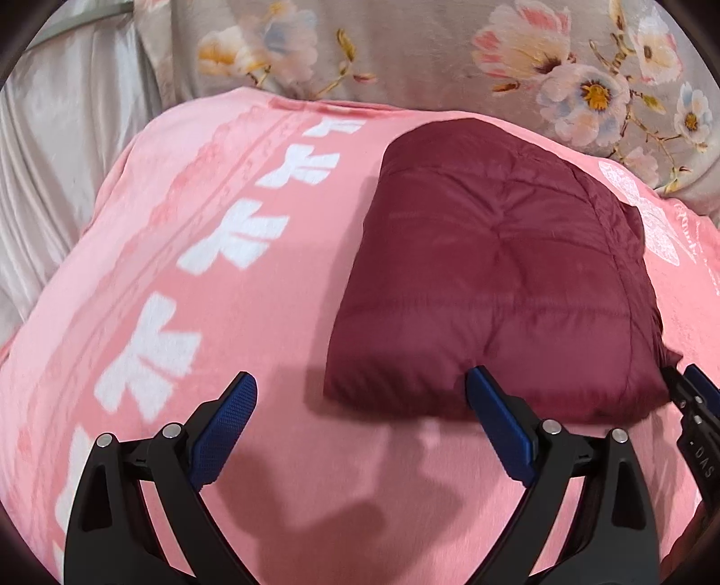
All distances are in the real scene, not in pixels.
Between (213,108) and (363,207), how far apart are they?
1.313ft

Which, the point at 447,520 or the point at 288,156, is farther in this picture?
the point at 288,156

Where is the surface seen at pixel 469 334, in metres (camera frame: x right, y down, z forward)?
(0.048, 0.018, 0.114)

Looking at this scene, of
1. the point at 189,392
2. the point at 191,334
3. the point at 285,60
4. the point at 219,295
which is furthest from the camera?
the point at 285,60

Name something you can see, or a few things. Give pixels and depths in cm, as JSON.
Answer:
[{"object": "dark red quilted jacket", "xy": [491, 275], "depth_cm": 12.6}, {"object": "pink blanket", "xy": [270, 315], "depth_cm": 19.9}]

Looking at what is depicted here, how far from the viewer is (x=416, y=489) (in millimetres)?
119

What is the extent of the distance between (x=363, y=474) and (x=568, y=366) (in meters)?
0.12

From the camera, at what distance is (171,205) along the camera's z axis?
29.9cm

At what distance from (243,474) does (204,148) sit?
425mm

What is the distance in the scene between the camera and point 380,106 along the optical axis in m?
0.45

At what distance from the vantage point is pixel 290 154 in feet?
1.20

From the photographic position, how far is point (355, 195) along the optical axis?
0.30 m

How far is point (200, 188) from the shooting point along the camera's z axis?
12.49 inches

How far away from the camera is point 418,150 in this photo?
0.20 m

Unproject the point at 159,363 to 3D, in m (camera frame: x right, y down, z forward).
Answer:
(-0.155, 0.054, 0.168)

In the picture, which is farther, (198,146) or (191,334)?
(198,146)

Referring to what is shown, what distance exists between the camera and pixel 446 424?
142 mm

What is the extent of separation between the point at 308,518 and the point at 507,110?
0.62m
